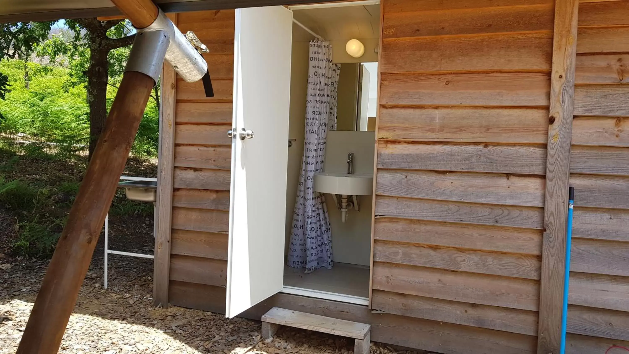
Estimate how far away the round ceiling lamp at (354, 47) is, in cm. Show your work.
Opposite edges: (345, 48), (364, 48)
Actual size ≈ 17.3 cm
Size in the image = 364 - 345 = 19 px
Focal length ≈ 470 px
Distance from the camera = focal length · actual size / size in the image = 470 · 17.3 / 19 = 427.9 cm
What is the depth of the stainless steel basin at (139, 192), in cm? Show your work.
Opposite edges: (118, 185), (156, 187)
Actual size ≈ 29.0 cm
Size in the image = √((156 - 118)² + (187 - 185)²) = 38 px
Distance from the camera = focal length · actual size / size in the image = 470 · 29.0 / 38 = 358.7 cm
